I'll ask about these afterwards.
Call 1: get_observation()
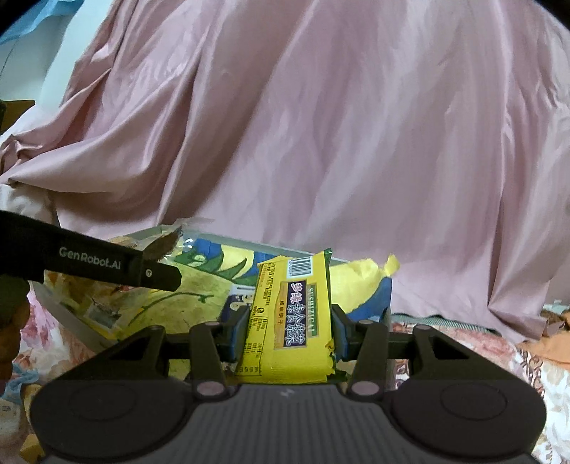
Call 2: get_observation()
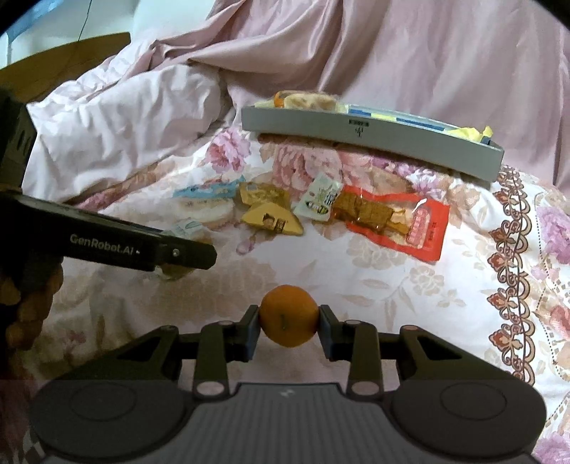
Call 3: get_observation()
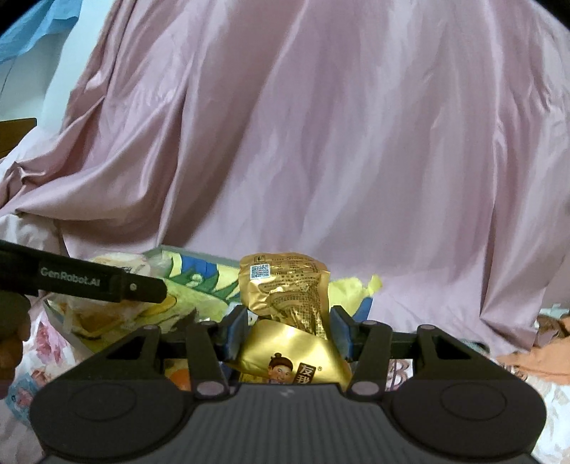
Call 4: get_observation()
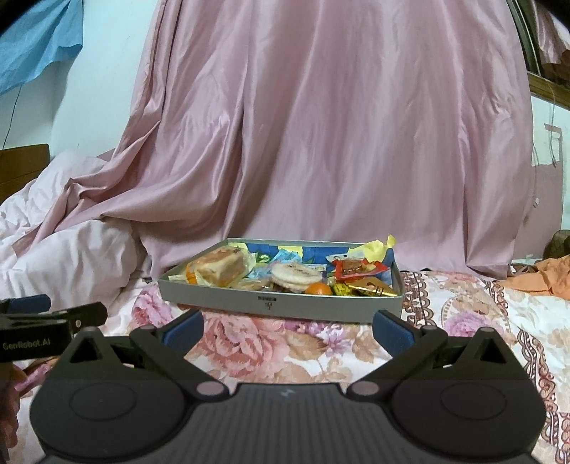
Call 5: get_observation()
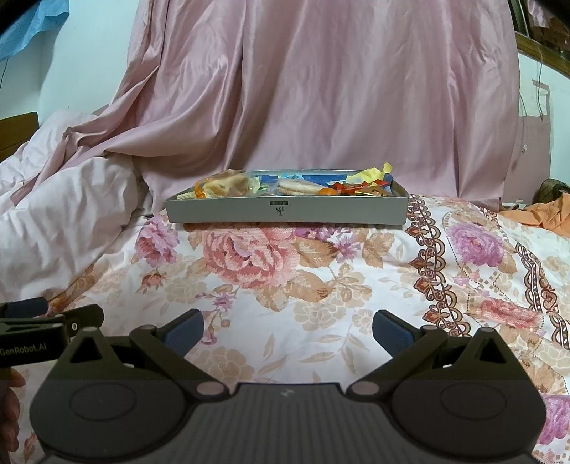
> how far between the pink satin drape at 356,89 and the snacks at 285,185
roughly 34.3 cm
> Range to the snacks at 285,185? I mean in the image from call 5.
roughly 35.5 cm
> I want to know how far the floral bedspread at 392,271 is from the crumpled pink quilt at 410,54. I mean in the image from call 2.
roughly 51.3 cm
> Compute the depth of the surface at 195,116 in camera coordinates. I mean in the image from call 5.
roughly 45.4 cm
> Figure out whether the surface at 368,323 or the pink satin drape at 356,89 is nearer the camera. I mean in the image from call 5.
the surface at 368,323
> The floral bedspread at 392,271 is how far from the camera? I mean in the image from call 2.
roughly 21.8 cm
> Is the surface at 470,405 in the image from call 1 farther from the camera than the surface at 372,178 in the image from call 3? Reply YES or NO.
NO
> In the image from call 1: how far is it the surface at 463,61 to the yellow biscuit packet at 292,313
roughly 43.1 cm
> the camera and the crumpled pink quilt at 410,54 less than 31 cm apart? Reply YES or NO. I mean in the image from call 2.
NO
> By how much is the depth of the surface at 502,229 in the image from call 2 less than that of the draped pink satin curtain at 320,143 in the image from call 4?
36.8 cm
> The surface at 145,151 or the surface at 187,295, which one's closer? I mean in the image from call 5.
the surface at 187,295
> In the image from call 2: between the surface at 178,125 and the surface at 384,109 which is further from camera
the surface at 384,109
